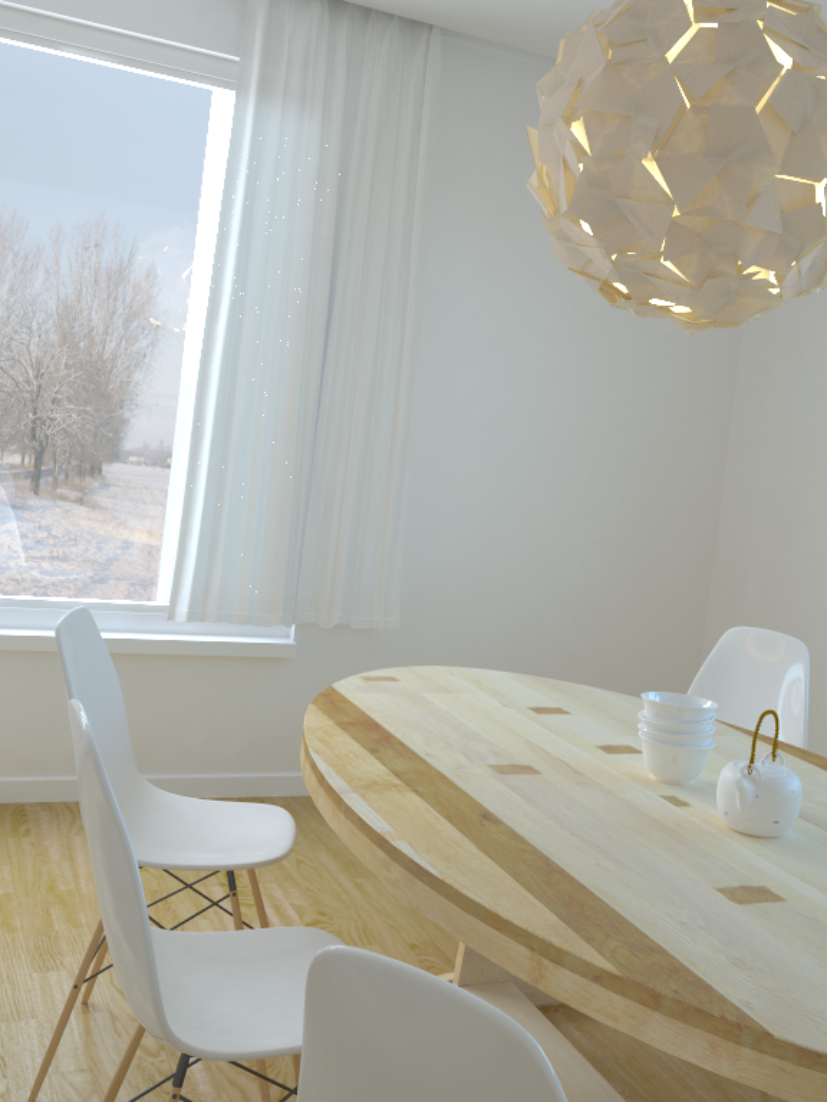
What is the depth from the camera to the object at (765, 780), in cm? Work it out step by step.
Opposite edges: (768, 709), (768, 837)
Real size across the line of sight ≈ 22.4 cm
Size in pixels = 837 − 709 = 128 px
Focal length ≈ 1270 px
Distance from the camera = focal length × real size / size in pixels = 1270 × 22.4 / 128 = 222.2 cm
